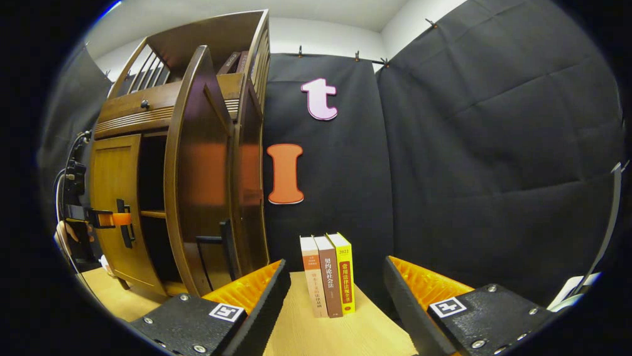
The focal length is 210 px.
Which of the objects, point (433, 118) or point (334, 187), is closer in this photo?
point (433, 118)

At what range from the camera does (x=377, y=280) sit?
976 millimetres

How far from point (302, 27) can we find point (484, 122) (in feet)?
7.416

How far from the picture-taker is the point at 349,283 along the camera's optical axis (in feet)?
1.615

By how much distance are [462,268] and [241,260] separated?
817 mm

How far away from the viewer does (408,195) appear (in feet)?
3.144

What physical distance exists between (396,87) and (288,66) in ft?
2.252

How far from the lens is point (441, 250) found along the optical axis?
2.357 ft

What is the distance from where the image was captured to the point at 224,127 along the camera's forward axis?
34.3 cm

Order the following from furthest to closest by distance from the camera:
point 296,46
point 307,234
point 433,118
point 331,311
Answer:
point 296,46, point 307,234, point 433,118, point 331,311

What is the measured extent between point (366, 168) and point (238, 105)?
2.544 feet

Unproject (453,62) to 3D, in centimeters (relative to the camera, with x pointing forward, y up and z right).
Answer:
(60.6, 58.7, 61.0)

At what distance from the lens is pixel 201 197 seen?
0.660ft

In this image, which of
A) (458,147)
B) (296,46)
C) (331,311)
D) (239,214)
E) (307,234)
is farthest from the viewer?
(296,46)

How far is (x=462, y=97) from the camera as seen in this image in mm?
607

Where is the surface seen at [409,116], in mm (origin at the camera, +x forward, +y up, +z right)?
(955, 373, 501)

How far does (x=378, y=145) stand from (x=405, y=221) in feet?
1.612

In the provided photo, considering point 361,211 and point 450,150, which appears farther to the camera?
point 361,211

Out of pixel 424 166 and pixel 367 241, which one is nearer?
pixel 424 166

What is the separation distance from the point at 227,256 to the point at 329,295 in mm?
434

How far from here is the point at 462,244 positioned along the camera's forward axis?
24.25 inches

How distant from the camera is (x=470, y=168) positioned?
612 millimetres

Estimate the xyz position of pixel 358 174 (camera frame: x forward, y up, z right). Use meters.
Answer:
(1.033, 0.019, 0.221)
